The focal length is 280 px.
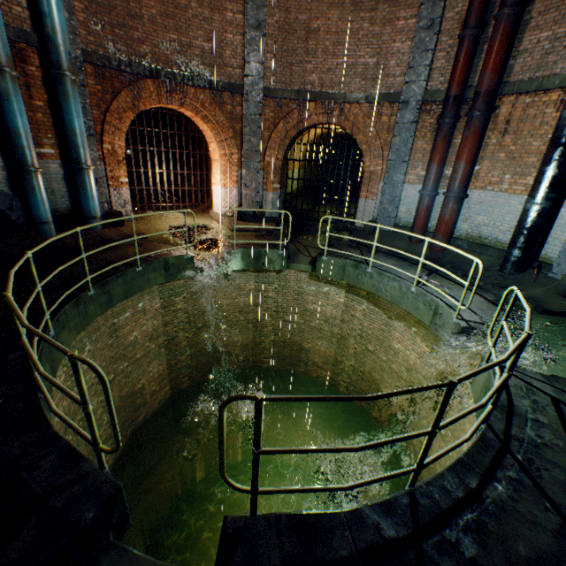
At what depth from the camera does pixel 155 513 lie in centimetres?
1035

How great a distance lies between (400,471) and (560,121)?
27.5 ft

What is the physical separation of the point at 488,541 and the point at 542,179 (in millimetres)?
7802

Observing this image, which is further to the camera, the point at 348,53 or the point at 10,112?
the point at 348,53

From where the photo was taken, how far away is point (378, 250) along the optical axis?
977 centimetres

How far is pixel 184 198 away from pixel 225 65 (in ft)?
27.0

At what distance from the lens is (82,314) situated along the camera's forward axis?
214 inches

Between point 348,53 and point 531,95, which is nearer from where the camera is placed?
point 531,95

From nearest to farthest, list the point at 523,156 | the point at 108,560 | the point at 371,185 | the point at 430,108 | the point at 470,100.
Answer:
the point at 108,560 → the point at 523,156 → the point at 470,100 → the point at 430,108 → the point at 371,185

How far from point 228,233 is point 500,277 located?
335 inches

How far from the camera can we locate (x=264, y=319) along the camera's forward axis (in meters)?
10.4

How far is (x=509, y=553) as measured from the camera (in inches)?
85.3

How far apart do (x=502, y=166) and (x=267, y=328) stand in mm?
8781

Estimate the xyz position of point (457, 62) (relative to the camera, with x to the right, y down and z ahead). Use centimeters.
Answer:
(487, -616, 790)

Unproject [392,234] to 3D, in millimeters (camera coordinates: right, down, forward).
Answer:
(4058, -1791, 10516)

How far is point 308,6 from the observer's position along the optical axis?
30.5 feet

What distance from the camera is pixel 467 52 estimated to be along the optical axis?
25.3ft

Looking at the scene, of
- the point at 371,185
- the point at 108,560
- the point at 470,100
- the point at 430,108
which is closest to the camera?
the point at 108,560

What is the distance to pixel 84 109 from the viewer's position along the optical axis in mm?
7848

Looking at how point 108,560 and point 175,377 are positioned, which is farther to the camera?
point 175,377

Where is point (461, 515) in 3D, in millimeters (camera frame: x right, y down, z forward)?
(1499, 1953, 2381)

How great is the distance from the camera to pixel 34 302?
5.01 m

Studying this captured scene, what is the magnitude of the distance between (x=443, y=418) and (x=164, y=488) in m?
10.2
